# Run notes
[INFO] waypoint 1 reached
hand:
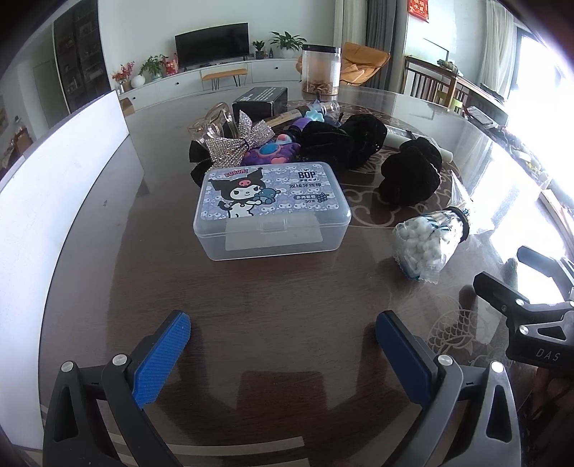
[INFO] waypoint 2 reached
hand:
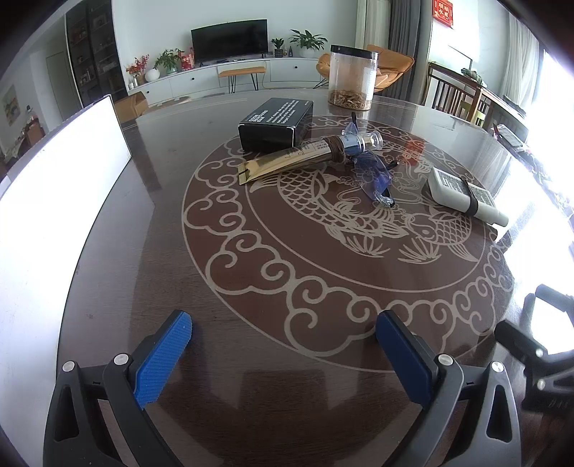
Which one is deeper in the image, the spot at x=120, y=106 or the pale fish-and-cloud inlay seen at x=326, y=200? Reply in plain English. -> For the pale fish-and-cloud inlay seen at x=326, y=200 versus the spot at x=120, y=106, the deeper object is the spot at x=120, y=106.
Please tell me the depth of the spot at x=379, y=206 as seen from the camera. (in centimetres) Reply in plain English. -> The spot at x=379, y=206 appears at a camera distance of 17.1 cm.
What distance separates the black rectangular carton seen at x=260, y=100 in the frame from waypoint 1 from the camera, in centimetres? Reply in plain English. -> Along the camera's viewing axis, the black rectangular carton seen at x=260, y=100 in the frame from waypoint 1 is 24.2 cm out.
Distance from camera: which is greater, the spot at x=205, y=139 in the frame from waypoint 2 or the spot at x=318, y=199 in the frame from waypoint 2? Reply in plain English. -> Between the spot at x=318, y=199 in the frame from waypoint 2 and the spot at x=205, y=139 in the frame from waypoint 2, the one that lies farther from the camera is the spot at x=205, y=139 in the frame from waypoint 2.
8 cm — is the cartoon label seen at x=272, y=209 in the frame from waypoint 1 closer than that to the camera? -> No
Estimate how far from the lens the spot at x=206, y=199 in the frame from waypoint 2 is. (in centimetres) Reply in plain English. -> The estimated depth of the spot at x=206, y=199 in the frame from waypoint 2 from the camera is 17.6 cm.
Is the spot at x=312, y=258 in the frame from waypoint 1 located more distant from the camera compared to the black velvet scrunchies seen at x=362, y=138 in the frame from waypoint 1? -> No
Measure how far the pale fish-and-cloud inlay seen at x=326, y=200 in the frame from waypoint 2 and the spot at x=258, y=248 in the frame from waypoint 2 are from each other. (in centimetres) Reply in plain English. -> Measured in 3D, the distance from the pale fish-and-cloud inlay seen at x=326, y=200 in the frame from waypoint 2 to the spot at x=258, y=248 in the frame from waypoint 2 is 7.0 cm.
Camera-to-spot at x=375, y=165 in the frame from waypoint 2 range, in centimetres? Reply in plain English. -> The spot at x=375, y=165 in the frame from waypoint 2 sits 16.9 cm from the camera.
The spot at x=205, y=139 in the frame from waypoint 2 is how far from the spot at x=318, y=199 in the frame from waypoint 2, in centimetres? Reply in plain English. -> As the crow flies, the spot at x=318, y=199 in the frame from waypoint 2 to the spot at x=205, y=139 in the frame from waypoint 2 is 17.7 cm.
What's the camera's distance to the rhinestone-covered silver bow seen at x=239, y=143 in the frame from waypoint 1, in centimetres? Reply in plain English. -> Looking through the camera, the rhinestone-covered silver bow seen at x=239, y=143 in the frame from waypoint 1 is about 16.1 cm away.
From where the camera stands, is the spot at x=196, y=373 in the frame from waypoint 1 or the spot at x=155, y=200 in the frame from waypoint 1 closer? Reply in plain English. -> Of the spot at x=155, y=200 in the frame from waypoint 1 and the spot at x=196, y=373 in the frame from waypoint 1, the one nearer the lens is the spot at x=196, y=373 in the frame from waypoint 1.
